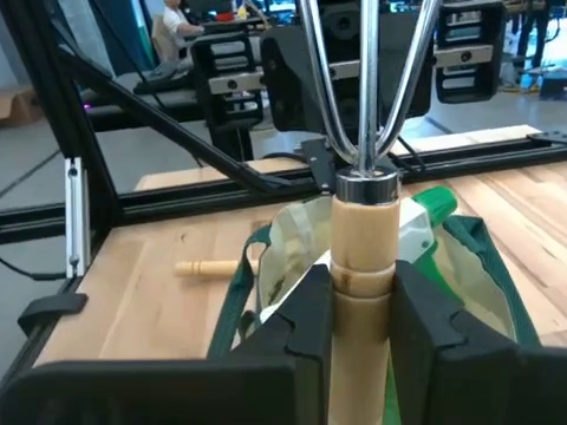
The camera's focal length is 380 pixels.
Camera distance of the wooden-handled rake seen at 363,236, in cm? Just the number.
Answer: 9
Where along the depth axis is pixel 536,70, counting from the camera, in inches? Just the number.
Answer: 142
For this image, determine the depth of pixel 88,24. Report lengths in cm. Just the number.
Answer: 381
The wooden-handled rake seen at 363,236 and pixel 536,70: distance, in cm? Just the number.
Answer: 456
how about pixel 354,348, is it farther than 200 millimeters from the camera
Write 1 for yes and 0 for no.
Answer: 0
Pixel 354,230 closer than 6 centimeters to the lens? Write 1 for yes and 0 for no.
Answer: 0
